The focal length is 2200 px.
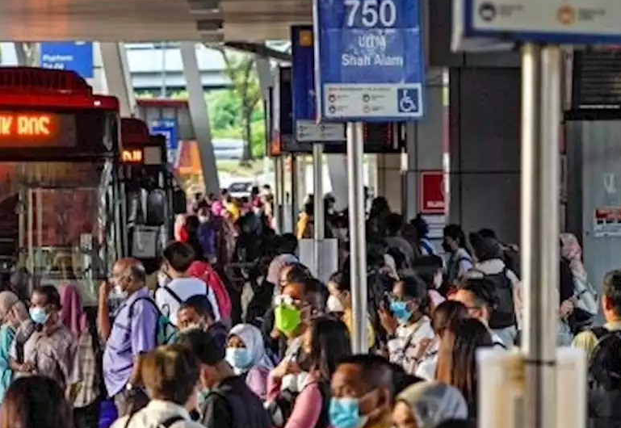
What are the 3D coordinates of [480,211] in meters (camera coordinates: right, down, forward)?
(2.39, -0.04, 31.03)

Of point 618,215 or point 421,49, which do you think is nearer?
point 421,49

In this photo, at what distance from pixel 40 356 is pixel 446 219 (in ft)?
58.5

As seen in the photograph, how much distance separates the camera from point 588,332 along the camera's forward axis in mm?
10366

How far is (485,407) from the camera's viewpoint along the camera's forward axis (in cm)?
576

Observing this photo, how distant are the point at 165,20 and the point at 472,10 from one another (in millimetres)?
26226

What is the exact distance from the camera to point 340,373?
7.75 meters

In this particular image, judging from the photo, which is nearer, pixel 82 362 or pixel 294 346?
pixel 294 346

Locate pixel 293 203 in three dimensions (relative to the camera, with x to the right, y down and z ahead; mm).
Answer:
(-304, -181, 39391)

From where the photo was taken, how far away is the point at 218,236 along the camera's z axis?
36.4 m

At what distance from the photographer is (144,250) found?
20.0 meters

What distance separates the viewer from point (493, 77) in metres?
30.8

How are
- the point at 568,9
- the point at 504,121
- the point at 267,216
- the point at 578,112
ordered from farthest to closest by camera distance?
the point at 267,216 → the point at 504,121 → the point at 578,112 → the point at 568,9

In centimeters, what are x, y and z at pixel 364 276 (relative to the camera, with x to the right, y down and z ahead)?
(31, 35, 1243)

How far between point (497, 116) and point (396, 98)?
17999mm

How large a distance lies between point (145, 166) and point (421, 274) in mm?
12752

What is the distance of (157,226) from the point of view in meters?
21.7

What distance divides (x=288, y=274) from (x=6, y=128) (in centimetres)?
366

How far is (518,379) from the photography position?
228 inches

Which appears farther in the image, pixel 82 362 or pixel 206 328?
pixel 82 362

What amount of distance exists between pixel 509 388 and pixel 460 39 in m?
0.93

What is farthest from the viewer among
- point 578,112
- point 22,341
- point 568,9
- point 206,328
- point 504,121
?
point 504,121

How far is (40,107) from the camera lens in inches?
653
